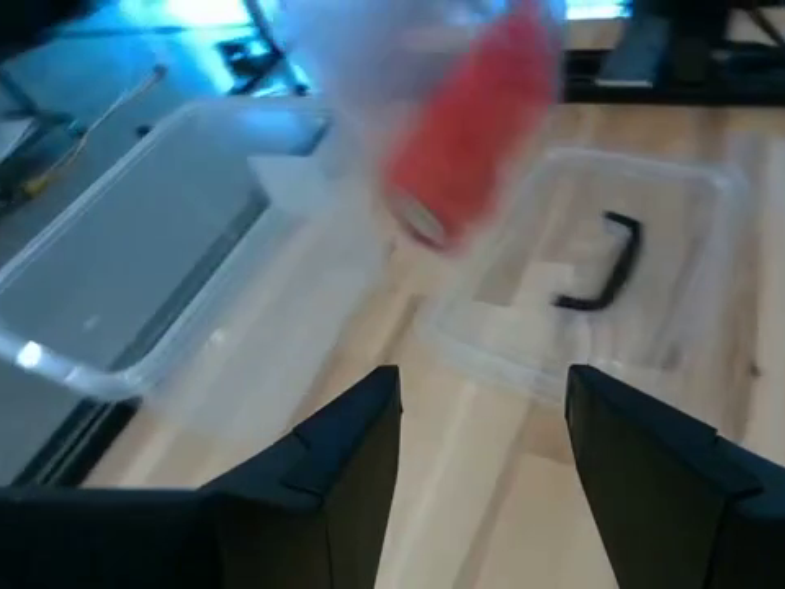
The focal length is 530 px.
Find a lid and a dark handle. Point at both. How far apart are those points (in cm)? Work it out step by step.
Lid: at (589, 285), depth ≈ 41.4 cm
Dark handle: at (622, 270), depth ≈ 41.2 cm
Offset in the image plane ≈ 2.7 cm
Depth offset = 41.4 - 41.2 = 0.2 cm
Distance = sqrt(offset in the image plane^2 + depth offset^2) = sqrt(2.7^2 + 0.2^2) = 2.7 cm
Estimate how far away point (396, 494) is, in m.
0.348
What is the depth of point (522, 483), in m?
0.332
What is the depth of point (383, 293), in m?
0.466
